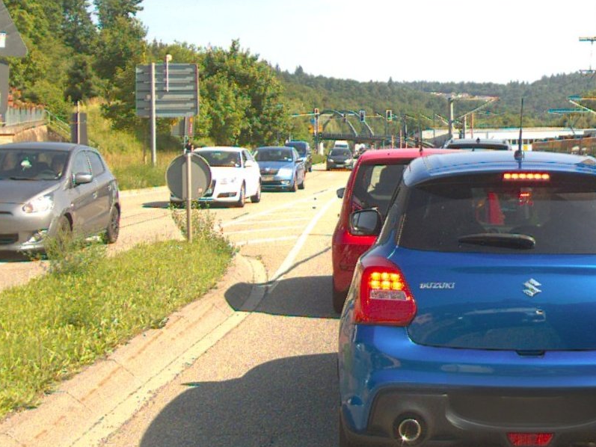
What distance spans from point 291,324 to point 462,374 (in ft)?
17.6

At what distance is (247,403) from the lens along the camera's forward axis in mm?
7416

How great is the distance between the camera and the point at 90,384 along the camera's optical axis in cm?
738

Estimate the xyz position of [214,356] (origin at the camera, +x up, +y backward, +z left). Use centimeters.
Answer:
(-92, -901, 60)

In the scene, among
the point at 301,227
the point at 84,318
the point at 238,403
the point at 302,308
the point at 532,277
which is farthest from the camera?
the point at 301,227

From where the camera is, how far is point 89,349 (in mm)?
8261

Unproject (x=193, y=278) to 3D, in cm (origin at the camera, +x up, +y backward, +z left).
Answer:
(-51, -1199, 101)

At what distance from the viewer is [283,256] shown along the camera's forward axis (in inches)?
654

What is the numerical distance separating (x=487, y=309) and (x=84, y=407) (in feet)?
9.02

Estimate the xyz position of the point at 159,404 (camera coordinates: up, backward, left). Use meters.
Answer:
(-1.02, -7.36, 0.81)

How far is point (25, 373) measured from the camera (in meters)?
7.23

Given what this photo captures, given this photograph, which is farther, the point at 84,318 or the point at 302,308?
the point at 302,308

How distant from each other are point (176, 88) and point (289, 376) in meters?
53.5

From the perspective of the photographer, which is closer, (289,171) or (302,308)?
(302,308)

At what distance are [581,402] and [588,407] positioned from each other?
95mm

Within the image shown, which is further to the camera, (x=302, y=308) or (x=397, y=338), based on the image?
(x=302, y=308)

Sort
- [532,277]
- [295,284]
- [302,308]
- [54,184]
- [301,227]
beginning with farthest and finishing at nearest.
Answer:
1. [301,227]
2. [54,184]
3. [295,284]
4. [302,308]
5. [532,277]

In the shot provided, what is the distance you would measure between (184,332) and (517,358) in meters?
4.80

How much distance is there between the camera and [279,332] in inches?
399

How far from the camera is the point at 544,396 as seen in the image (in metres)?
5.18

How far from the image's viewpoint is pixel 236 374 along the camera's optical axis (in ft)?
27.4

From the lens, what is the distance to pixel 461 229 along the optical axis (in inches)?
259

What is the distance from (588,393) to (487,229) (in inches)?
61.6
